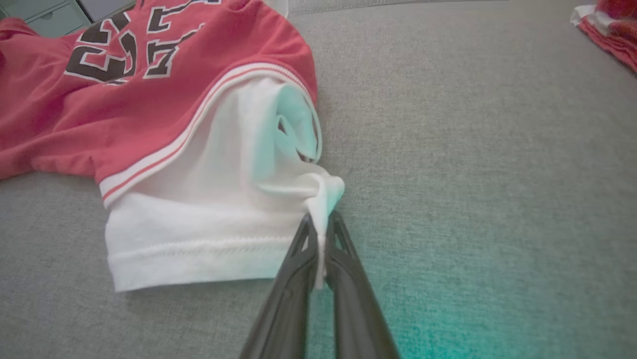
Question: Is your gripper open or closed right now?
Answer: The gripper is closed.

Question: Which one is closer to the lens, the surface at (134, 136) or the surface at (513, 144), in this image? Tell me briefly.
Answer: It's the surface at (513, 144).

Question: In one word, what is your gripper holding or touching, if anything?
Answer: Fabric

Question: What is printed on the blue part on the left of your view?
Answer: It's red, not blue, with dark lettering outlined in white.

